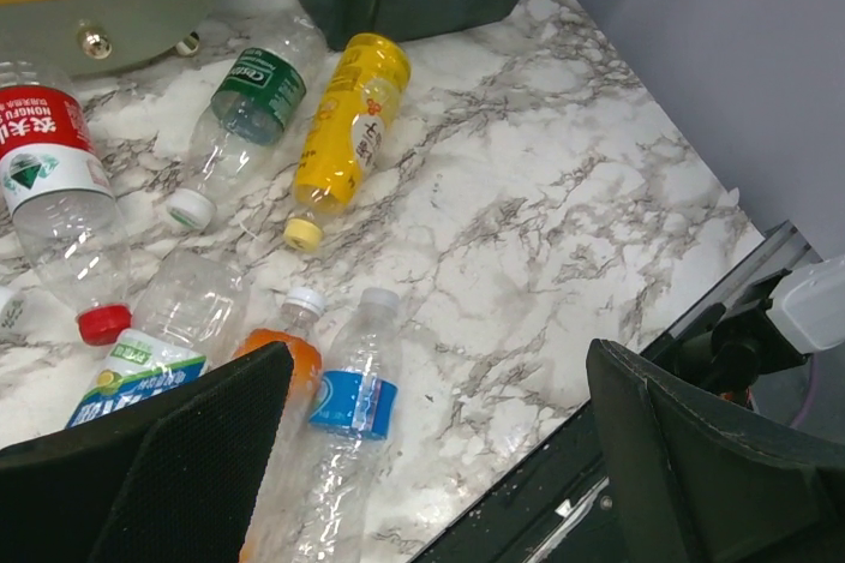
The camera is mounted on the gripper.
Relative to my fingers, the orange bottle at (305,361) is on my left.
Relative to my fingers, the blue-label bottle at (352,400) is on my left.
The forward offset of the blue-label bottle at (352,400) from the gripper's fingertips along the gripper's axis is 95 mm.
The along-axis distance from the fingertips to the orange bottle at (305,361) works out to 118 mm.
